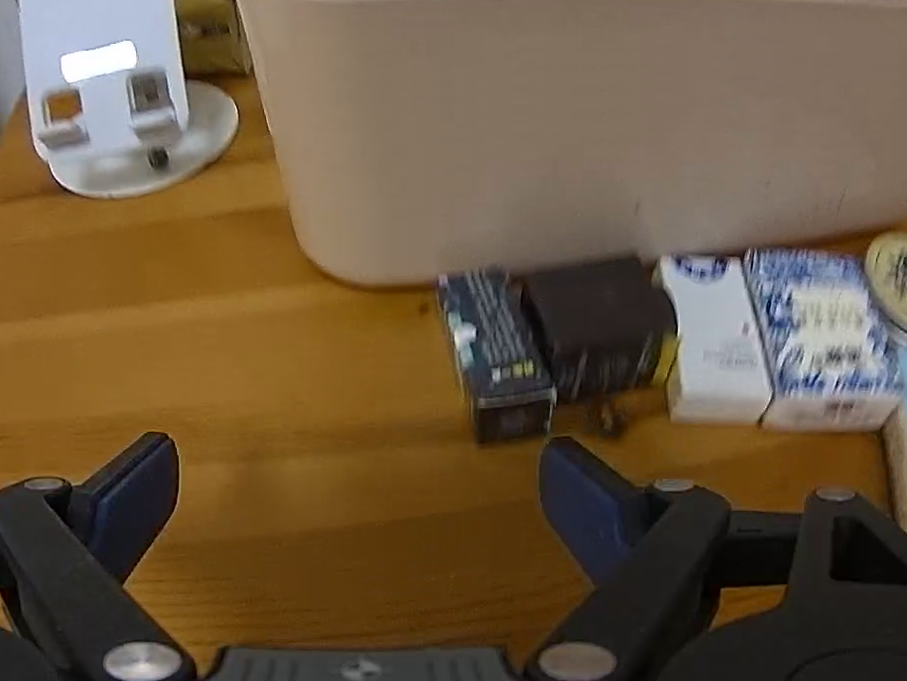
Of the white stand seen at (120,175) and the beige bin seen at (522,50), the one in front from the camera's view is the beige bin.
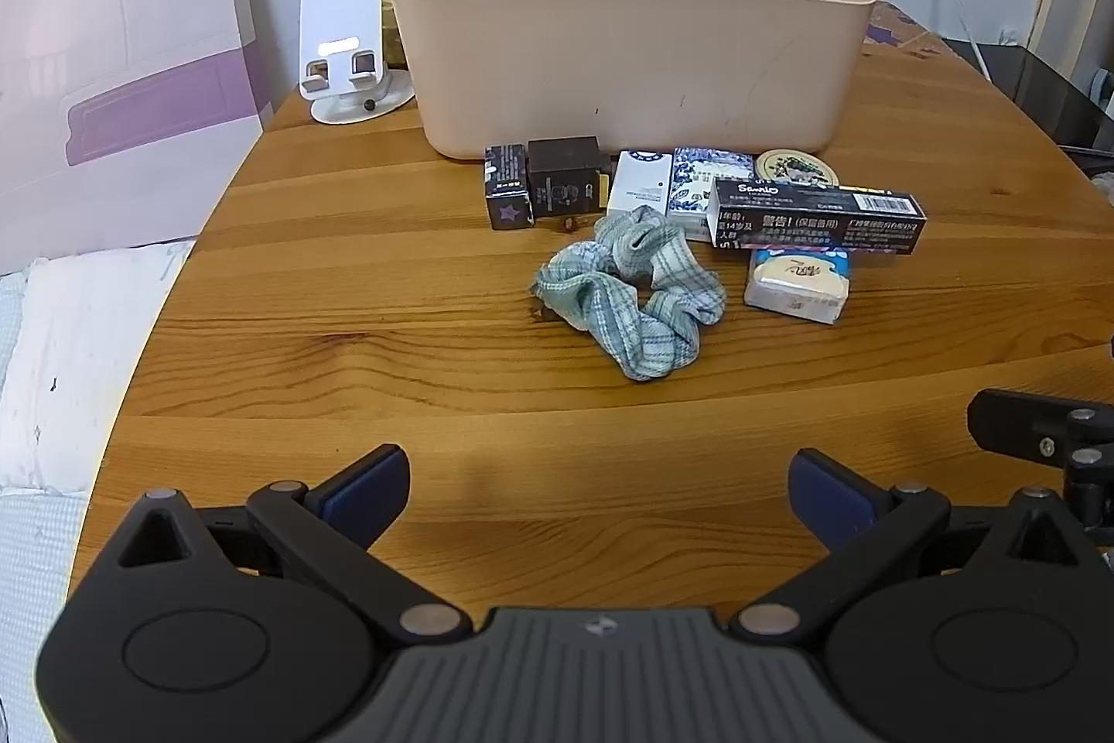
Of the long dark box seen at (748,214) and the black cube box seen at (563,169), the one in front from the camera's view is the long dark box.
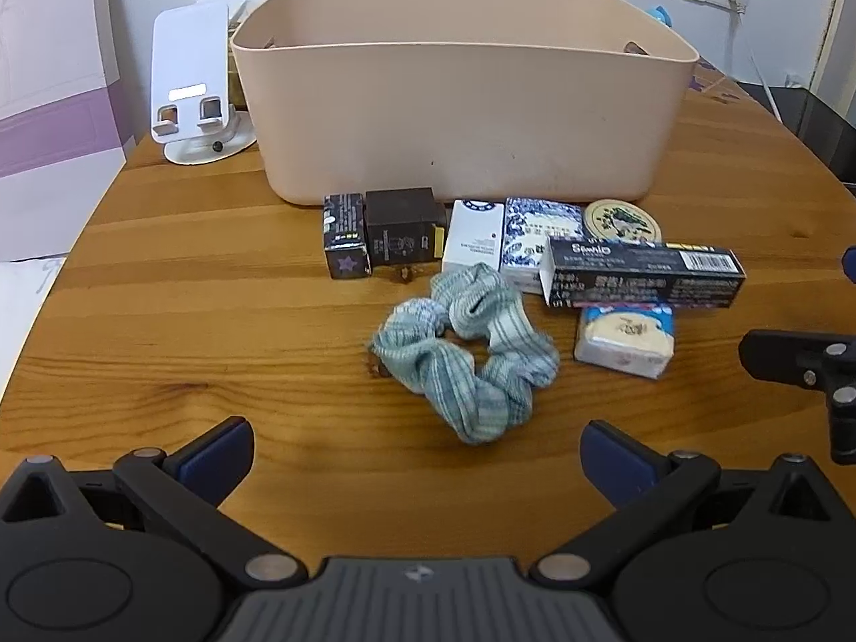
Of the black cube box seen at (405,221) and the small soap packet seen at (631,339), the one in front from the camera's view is the small soap packet.
